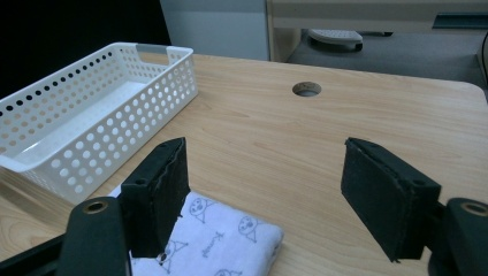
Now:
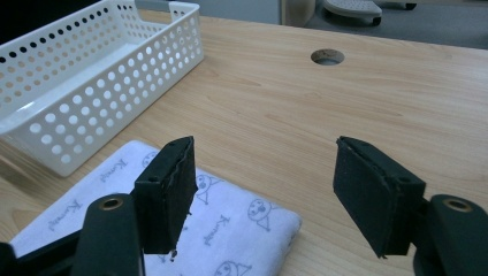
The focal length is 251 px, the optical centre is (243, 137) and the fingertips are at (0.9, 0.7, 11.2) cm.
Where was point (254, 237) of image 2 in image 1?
[243, 248]
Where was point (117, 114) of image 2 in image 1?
[123, 147]
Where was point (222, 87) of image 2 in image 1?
[215, 120]
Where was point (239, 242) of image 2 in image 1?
[232, 252]
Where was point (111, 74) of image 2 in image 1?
[118, 113]
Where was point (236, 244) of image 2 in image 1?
[229, 255]
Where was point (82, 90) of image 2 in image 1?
[94, 128]
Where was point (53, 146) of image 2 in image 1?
[69, 178]
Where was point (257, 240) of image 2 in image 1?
[246, 251]
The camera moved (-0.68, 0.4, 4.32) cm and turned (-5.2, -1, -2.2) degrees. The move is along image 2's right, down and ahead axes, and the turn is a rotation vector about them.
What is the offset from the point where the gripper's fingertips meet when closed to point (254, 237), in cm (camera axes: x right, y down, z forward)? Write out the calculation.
Match in image 1: (243, 248)
Lens distortion: small
Without the rotation = (243, 248) rotated by (5.2, 1, 2.2) degrees = (244, 222)
Disparity in y = 222 − 237 = -15 px
Pixels from centre = 222 − 137 = 85 px
Depth = (focal length × move down − pixels from centre × move ahead) ÷ disparity = (251 × 0.4 − 85 × 4.32) ÷ (-15) = (100.4 − 367.2) ÷ (-15) = -266.8 ÷ (-15) = 17.8 cm
Right of the camera = (x − centre x) × depth ÷ focal length = (254 − 243) × 17.8 ÷ 251 = 0.8 cm
Down from the camera = (y − centre y) × depth ÷ focal length = (237 − 137) × 17.8 ÷ 251 = 7.1 cm
Offset = (right, down, depth) − fingertips = (0.8, 7.1, 17.8) − (0.9, 0.7, 11.2) = (-0.1, 6.4, 6.6) cm
If I closed now, would that point be between the fingertips? no
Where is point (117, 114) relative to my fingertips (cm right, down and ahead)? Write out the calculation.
Match in image 1: (123, 147)
Lens distortion: small
Without the rotation = (123, 147) rotated by (5.2, 1, 2.2) degrees = (128, 120)
Disparity in x = 128 − 117 = 11 px
Pixels from centre = 128 − 243 = -115 px
Depth = (focal length × move right − pixels from centre × move ahead) ÷ disparity = (251 × (-0.68) − (-115) × 4.32) ÷ 11 = (-170.68 − (-496.8)) ÷ 11 = 326.12 ÷ 11 = 29.6 cm
Right of the camera = (x − centre x) × depth ÷ focal length = (117 − 243) × 29.6 ÷ 251 = -14.9 cm
Down from the camera = (y − centre y) × depth ÷ focal length = (114 − 137) × 29.6 ÷ 251 = -2.7 cm
Offset = (right, down, depth) − fingertips = (-14.9, -2.7, 29.6) − (0.9, 0.7, 11.2) = (-15.8, -3.4, 18.4) cm
If I closed now, would that point be between the fingertips? no
